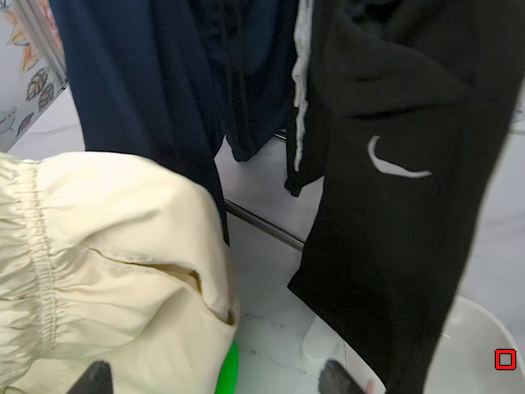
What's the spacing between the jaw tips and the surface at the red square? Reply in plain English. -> From the end effector fingertips to the surface at the red square it is 395 mm.
